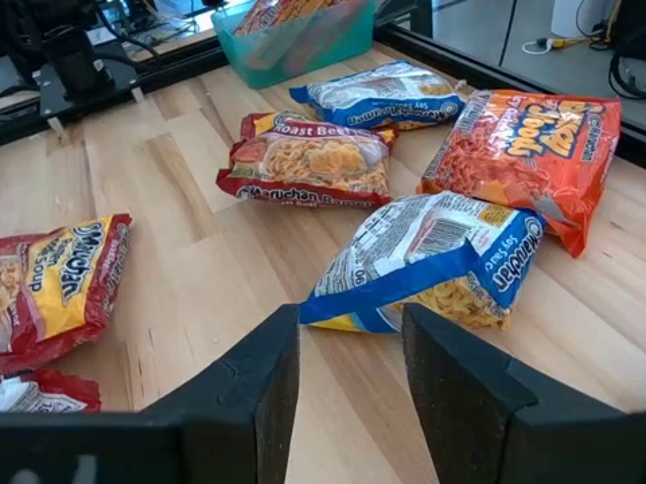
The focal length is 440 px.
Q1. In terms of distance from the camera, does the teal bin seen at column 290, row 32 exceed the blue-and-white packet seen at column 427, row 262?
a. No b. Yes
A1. b. Yes

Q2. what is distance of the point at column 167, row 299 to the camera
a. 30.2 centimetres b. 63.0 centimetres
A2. a. 30.2 centimetres

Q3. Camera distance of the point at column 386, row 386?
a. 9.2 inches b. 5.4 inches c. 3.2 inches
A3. a. 9.2 inches

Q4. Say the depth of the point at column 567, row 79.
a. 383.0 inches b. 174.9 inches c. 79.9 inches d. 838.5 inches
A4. c. 79.9 inches

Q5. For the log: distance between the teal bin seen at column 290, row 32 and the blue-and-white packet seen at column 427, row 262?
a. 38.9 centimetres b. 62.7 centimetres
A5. a. 38.9 centimetres

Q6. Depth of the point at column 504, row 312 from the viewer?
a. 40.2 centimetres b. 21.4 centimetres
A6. b. 21.4 centimetres

